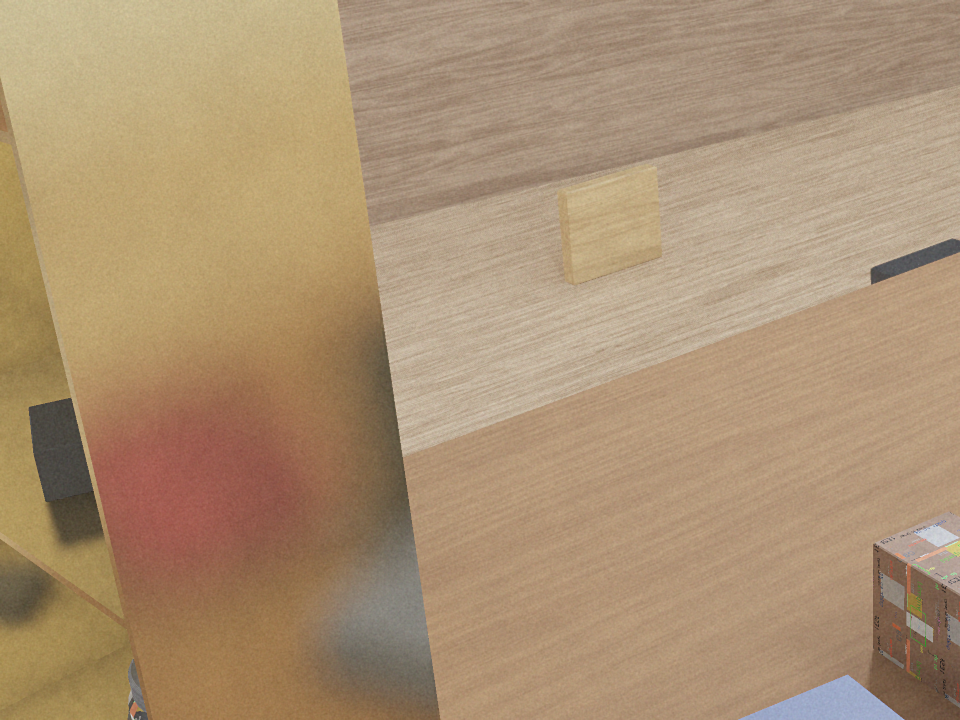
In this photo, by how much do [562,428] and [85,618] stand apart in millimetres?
460

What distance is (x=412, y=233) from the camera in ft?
13.759

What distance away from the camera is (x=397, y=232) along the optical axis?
4215 mm

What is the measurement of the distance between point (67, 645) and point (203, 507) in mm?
413

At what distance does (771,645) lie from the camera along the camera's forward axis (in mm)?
1021

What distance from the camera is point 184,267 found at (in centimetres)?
66.6

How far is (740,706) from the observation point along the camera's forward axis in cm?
96.5

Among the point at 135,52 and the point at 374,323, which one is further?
the point at 374,323

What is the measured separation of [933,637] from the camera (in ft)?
3.096

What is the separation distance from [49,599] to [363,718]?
33.3cm

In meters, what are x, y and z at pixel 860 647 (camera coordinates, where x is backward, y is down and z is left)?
(-1.008, 0.189, -0.250)

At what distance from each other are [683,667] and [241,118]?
0.518 metres

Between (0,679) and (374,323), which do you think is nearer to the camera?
(374,323)

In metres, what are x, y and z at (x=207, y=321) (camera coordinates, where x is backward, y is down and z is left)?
(-0.681, -0.017, 0.121)

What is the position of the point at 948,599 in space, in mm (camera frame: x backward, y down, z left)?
(-920, 144, -281)

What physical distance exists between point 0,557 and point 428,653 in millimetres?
341

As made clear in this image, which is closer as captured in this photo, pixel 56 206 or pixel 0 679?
pixel 56 206

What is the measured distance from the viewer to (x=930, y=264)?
1.597 m

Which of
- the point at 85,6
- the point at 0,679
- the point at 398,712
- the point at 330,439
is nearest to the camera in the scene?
the point at 85,6

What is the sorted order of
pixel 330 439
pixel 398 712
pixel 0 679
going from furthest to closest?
pixel 0 679, pixel 398 712, pixel 330 439

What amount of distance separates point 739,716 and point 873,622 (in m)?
0.114

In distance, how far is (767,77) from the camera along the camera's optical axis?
464.9 cm

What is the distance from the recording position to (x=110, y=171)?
2.070 feet
